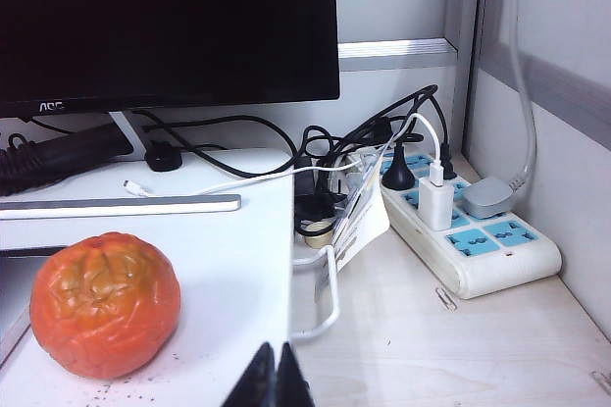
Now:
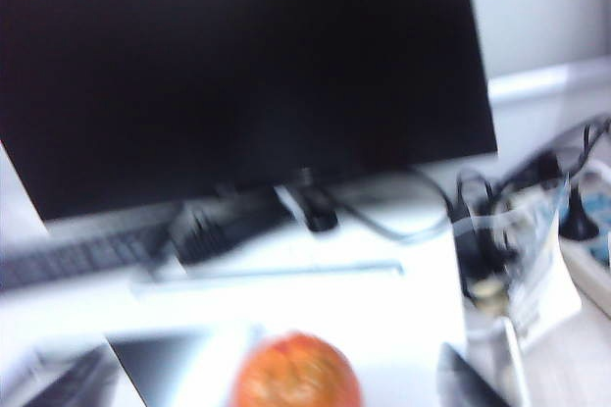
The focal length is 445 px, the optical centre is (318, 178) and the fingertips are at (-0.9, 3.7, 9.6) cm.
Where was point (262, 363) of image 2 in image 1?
[71, 256]
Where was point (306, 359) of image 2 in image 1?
[121, 252]
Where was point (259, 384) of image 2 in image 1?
[65, 276]
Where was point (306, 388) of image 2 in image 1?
[118, 279]
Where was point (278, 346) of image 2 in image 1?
[91, 241]
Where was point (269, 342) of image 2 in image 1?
[82, 241]
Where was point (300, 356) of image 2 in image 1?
[115, 250]
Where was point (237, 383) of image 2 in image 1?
[39, 278]
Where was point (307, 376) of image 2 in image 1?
[121, 267]
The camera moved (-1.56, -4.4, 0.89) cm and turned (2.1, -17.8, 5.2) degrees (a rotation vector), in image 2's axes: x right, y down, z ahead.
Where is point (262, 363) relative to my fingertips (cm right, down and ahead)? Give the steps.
Match in image 1: (71, 256)
Lens distortion: small
Without the rotation = (71, 256) rotated by (-2.1, 17.8, -5.2) degrees = (236, 278)
Shift in y = 278 - 363 = -85 px
Pixels from centre = 278 - 178 = 100 px
Depth = (focal length * move down - pixels from centre * move ahead) / shift = (445 * (-4.4) - 100 * 0.89) / (-85) = (-1958 - 89) / (-85) = -2047 / (-85) = 24.1 cm
Right of the camera = (x - centre x) * depth / focal length = (262 - 318) * 24.1 / 445 = -3.0 cm
Down from the camera = (y - centre y) * depth / focal length = (363 - 178) * 24.1 / 445 = 10.0 cm
Offset = (right, down, depth) - fingertips = (-3.0, 10.0, 24.1) - (-0.9, 3.7, 9.6) = (-2.1, 6.3, 14.5) cm
Between the fingers? no
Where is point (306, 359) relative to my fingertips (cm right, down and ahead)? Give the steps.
Match in image 1: (121, 252)
Lens distortion: small
Without the rotation = (121, 252) rotated by (-2.1, 17.8, -5.2) degrees = (277, 273)
Shift in y = 273 - 359 = -86 px
Pixels from centre = 273 - 178 = 95 px
Depth = (focal length * move down - pixels from centre * move ahead) / shift = (445 * (-4.4) - 95 * 0.89) / (-86) = (-1958 - 84.55) / (-86) = -2042.55 / (-86) = 23.8 cm
Right of the camera = (x - centre x) * depth / focal length = (306 - 318) * 23.8 / 445 = -0.6 cm
Down from the camera = (y - centre y) * depth / focal length = (359 - 178) * 23.8 / 445 = 9.7 cm
Offset = (right, down, depth) - fingertips = (-0.6, 9.7, 23.8) - (-0.9, 3.7, 9.6) = (0.3, 6.0, 14.2) cm
Between the fingers? no
